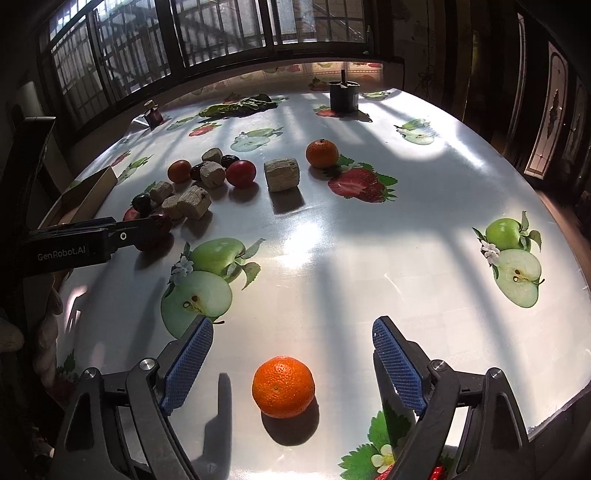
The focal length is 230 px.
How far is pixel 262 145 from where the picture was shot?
0.29 m

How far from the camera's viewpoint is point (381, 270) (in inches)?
5.69

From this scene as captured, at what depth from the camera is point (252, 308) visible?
140mm

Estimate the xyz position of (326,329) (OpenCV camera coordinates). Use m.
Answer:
(0.020, 0.043, 0.125)

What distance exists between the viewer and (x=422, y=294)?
0.13 metres

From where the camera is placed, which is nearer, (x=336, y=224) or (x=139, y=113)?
(x=336, y=224)

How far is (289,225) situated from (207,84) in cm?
130.7

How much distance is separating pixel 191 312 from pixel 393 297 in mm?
134

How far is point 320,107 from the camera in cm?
38.7

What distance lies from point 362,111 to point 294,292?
393 mm

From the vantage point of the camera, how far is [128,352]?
0.12 meters

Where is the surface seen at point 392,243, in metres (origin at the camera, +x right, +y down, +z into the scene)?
(0.075, -0.008, 0.157)

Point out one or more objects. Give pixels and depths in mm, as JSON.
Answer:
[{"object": "small round orange mandarin", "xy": [283, 386], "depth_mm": 86}]

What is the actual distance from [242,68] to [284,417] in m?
1.38

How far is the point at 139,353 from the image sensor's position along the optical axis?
0.12 metres

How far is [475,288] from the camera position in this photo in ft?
0.40

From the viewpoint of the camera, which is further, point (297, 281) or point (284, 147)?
point (284, 147)

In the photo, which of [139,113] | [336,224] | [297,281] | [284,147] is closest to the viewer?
[297,281]
